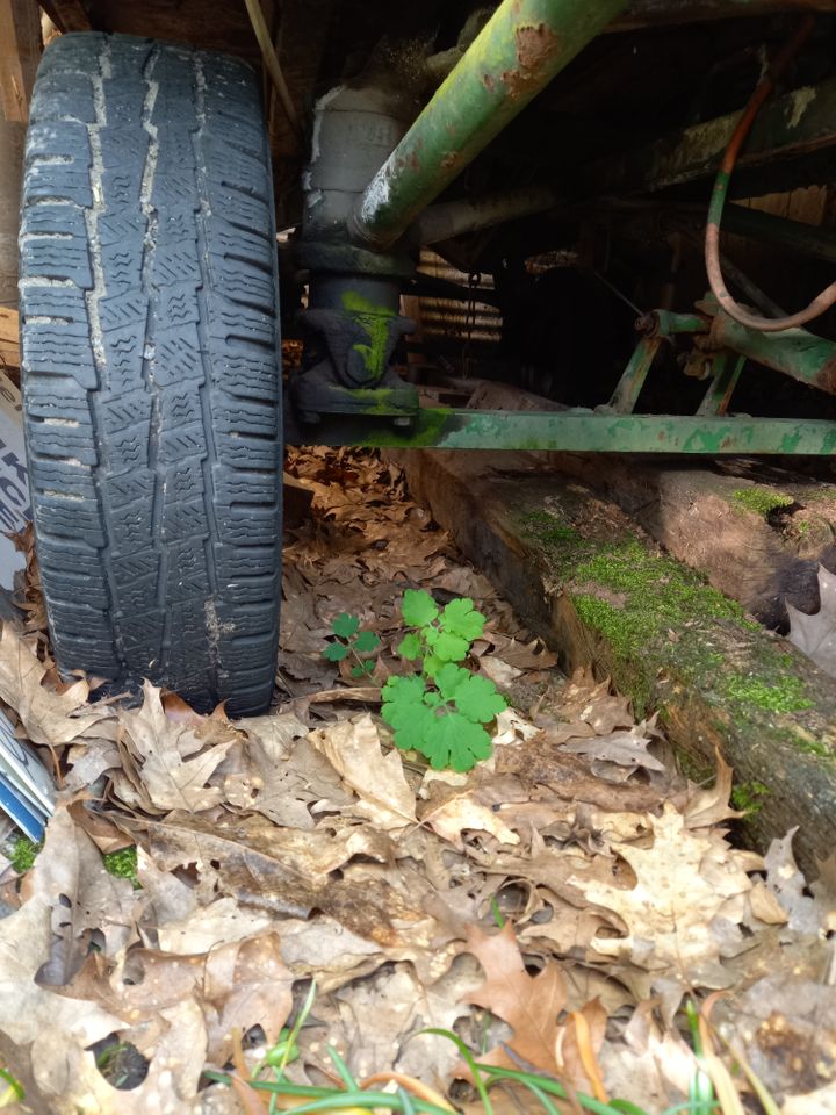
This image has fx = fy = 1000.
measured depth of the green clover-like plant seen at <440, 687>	908 millimeters.
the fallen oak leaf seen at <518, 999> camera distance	631 millimeters.
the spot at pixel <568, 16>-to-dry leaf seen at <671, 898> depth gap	110 millimeters.
